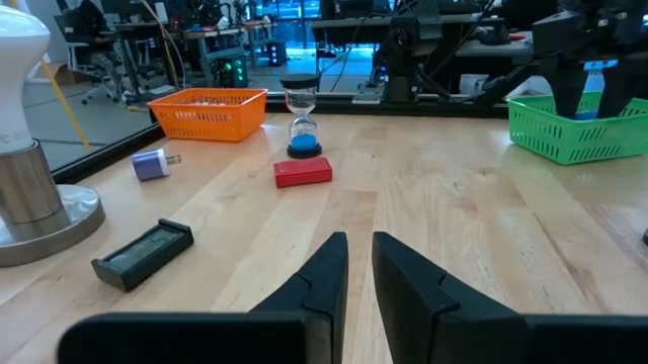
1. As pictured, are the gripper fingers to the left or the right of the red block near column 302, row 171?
right
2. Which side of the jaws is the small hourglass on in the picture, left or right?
left
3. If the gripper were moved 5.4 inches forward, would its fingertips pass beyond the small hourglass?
no
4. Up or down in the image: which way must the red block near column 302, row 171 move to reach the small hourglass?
up
